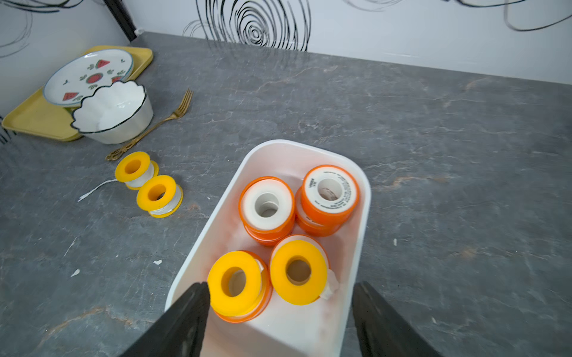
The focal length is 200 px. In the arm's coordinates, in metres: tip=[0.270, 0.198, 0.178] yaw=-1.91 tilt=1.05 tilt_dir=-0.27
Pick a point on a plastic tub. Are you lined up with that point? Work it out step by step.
Plastic tub: at (290, 330)
Going straight down, the gripper lands at: (295, 305)
Offset right in the picture ≈ -0.008 m
Offset up in the picture ≈ -0.021 m
Picture right, in the arm's axes = (cos(yaw), sin(yaw)) = (cos(-1.91), sin(-1.91)) = (-0.333, -0.943)
Picture up, in the arm's axes = (-sin(yaw), cos(yaw)) = (0.943, -0.333)
Move = offset right × picture right + offset up × picture up = -0.008 × (-0.333, -0.943) + (-0.021) × (0.943, -0.333) = (-0.017, 0.015) m
New position = tip + move = (0.270, 0.198) + (-0.017, 0.015) = (0.253, 0.213) m
Length of the move = √((-0.017)² + 0.015²) = 0.023 m
Lined up (within 0.02 m)? 0.023 ≥ 0.02, so no
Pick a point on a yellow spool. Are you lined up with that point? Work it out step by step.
Yellow spool: at (300, 289)
Going straight down, the gripper lands at: (295, 305)
Offset right in the picture ≈ 0.005 m
Offset up in the picture ≈ 0.012 m
Picture right, in the arm's axes = (cos(yaw), sin(yaw)) = (cos(-1.91), sin(-1.91)) = (-0.333, -0.943)
Picture up, in the arm's axes = (-sin(yaw), cos(yaw)) = (0.943, -0.333)
Move = offset right × picture right + offset up × picture up = 0.005 × (-0.333, -0.943) + 0.012 × (0.943, -0.333) = (0.010, -0.009) m
New position = tip + move = (0.270, 0.198) + (0.010, -0.009) = (0.280, 0.189) m
Length of the move = √(0.010² + (-0.009)²) = 0.013 m
Lined up (within 0.02 m)? 0.013 < 0.02, so yes
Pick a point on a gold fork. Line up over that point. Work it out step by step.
Gold fork: at (116, 154)
Going straight down, the gripper lands at: (295, 305)
Offset right in the picture ≈ -0.334 m
Offset up in the picture ≈ 0.229 m
Picture right, in the arm's axes = (cos(yaw), sin(yaw)) = (cos(-1.91), sin(-1.91)) = (-0.333, -0.943)
Picture up, in the arm's axes = (-sin(yaw), cos(yaw)) = (0.943, -0.333)
Move = offset right × picture right + offset up × picture up = -0.334 × (-0.333, -0.943) + 0.229 × (0.943, -0.333) = (0.327, 0.239) m
New position = tip + move = (0.270, 0.198) + (0.327, 0.239) = (0.597, 0.437) m
Length of the move = √(0.327² + 0.239²) = 0.405 m
Lined up before the move (within 0.02 m)? 0.405 ≥ 0.02, so no
